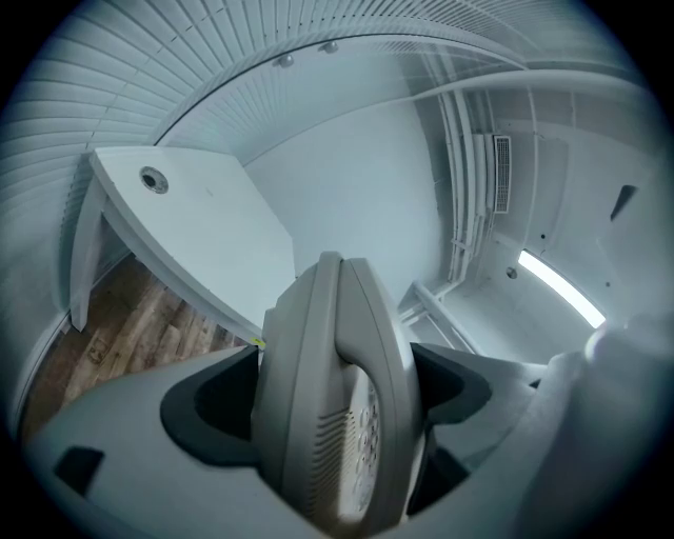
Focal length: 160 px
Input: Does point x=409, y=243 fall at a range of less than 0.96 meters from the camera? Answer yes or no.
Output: No.
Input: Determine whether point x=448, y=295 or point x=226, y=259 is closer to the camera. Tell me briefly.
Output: It's point x=226, y=259.
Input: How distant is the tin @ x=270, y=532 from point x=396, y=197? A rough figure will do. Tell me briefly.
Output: I don't see the tin anywhere in the frame.
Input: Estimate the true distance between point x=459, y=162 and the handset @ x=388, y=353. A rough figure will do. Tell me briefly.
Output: I'd say 2.2 meters.
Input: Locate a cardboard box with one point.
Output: This photo doesn't show any cardboard box.
